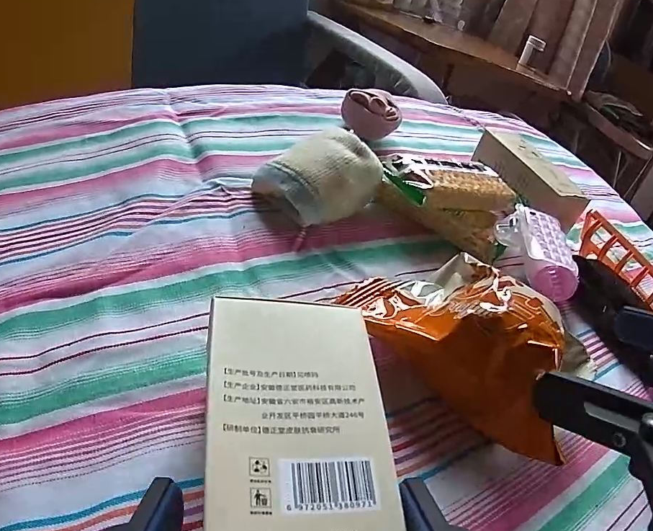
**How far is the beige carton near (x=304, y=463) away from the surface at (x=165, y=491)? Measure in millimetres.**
I'd say 36 mm.

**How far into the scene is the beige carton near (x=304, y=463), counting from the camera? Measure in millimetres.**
It's 99 mm away.

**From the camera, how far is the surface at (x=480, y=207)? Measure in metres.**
0.294 m.

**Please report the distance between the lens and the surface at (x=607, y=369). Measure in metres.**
I'd estimate 0.243 m.

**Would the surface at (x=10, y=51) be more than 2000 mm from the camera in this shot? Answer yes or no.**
No

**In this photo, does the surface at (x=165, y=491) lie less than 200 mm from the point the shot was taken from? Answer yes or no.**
Yes

